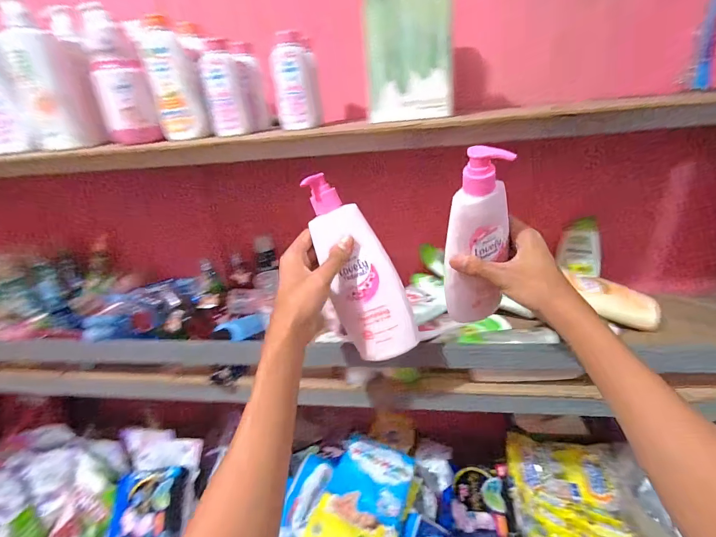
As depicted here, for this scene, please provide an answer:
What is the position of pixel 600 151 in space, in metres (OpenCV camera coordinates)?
(0.476, -0.229, 0.707)

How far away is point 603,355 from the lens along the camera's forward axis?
13.30 inches

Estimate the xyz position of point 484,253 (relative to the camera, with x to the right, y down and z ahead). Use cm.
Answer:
(14.0, -1.7, 39.6)

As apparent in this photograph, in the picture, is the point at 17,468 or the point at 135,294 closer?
the point at 135,294

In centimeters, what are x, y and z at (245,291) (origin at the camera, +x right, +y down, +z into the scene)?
(-22.6, 4.7, 72.7)

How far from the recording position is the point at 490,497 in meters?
0.724

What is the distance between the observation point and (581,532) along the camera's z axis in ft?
1.987

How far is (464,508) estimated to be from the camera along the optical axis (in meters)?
0.716

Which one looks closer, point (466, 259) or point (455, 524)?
point (466, 259)

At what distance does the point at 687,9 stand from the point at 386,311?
2.184 ft

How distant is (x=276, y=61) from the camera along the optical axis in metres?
0.487

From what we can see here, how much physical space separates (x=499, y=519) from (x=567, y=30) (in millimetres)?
898

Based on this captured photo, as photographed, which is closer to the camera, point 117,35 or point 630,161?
point 117,35

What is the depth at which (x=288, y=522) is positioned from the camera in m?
0.615

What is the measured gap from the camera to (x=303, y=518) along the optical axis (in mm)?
623

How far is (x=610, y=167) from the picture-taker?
0.711 meters

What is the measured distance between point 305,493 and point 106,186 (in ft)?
2.660

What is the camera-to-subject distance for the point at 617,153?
69.1cm

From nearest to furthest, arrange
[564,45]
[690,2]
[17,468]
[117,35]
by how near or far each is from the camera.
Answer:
[117,35] → [690,2] → [564,45] → [17,468]

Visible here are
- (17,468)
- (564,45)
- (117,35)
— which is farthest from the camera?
(17,468)

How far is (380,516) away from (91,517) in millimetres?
574

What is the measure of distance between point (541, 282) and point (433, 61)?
1.012ft

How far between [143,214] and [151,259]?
11.6 cm
